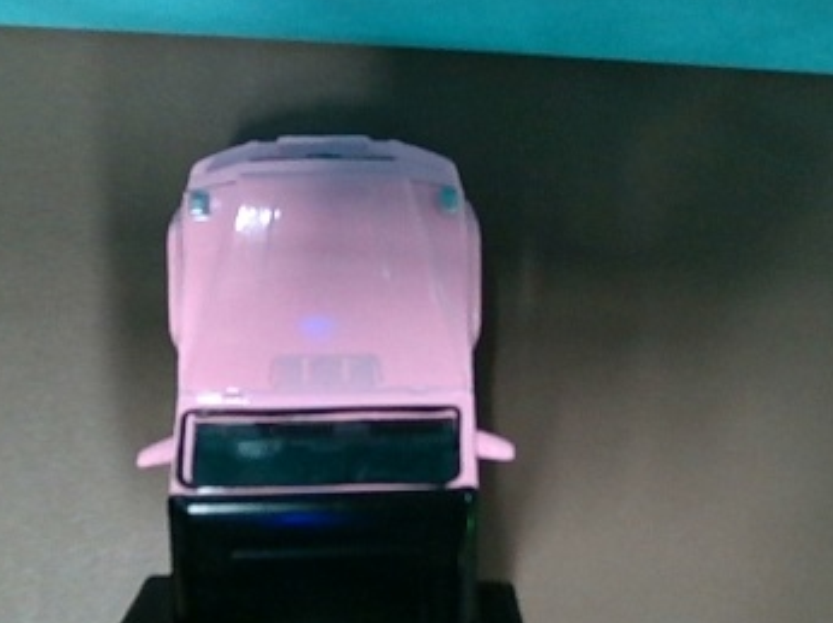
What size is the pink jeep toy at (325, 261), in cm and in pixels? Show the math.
Real size ≈ 5.6 cm
Edge pixels: (325, 138), (325, 487)
Size in pixels = 487 - 138 = 349 px
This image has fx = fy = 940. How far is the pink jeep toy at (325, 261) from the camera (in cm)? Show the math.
Depth = focal length × real size / size in pixels = 940 × 5.6 / 349 = 15.1 cm
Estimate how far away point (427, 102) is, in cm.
18.0
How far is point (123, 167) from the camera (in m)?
0.174
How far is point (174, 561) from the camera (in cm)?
13.2
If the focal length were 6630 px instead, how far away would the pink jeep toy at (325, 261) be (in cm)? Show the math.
Depth = focal length × real size / size in pixels = 6630 × 5.6 / 349 = 106.4 cm
